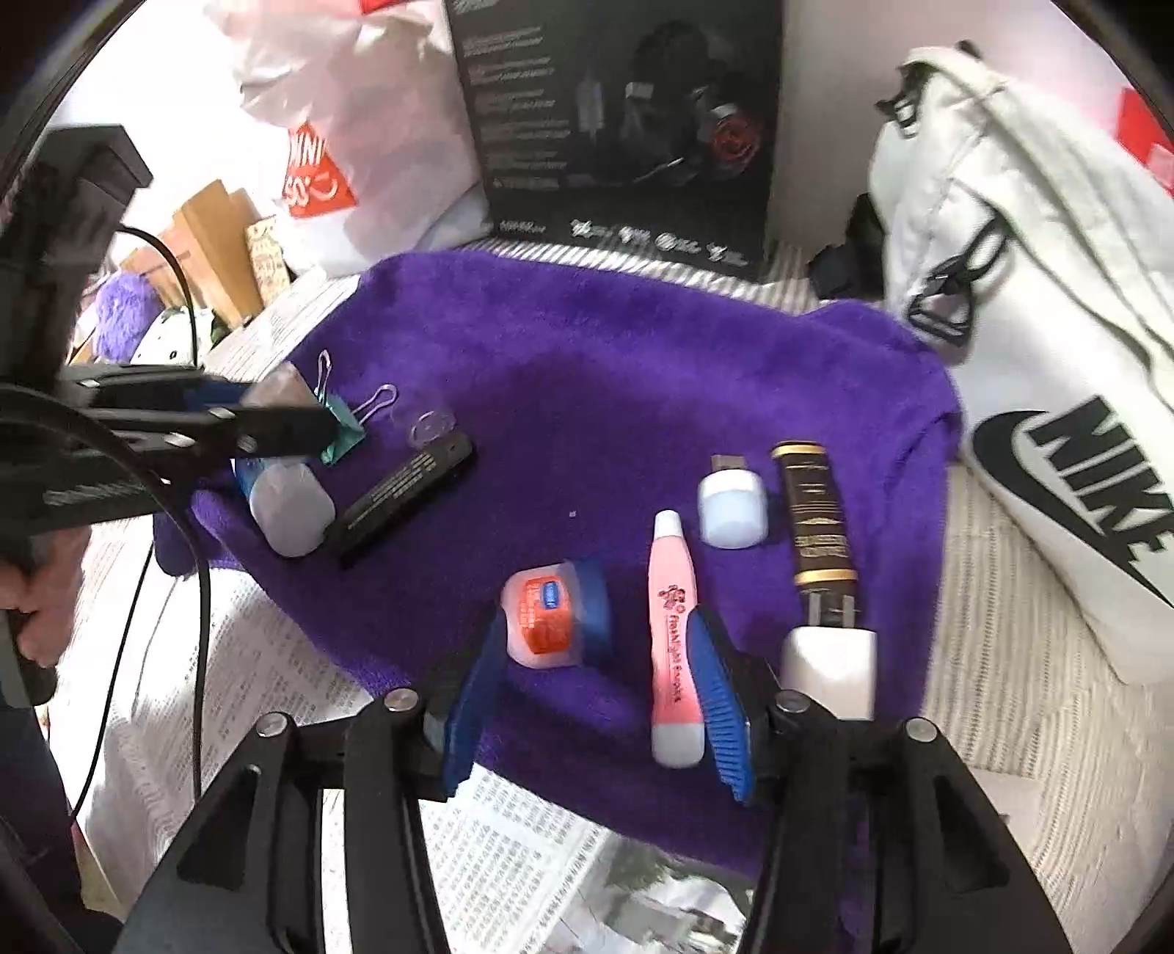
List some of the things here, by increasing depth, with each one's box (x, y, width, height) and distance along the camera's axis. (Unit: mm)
white power adapter: [779, 626, 97, 94], 113 mm
pink tube: [649, 511, 55, 257], 121 mm
small vaseline jar: [500, 560, 111, 109], 136 mm
black gold tube: [771, 441, 87, 186], 143 mm

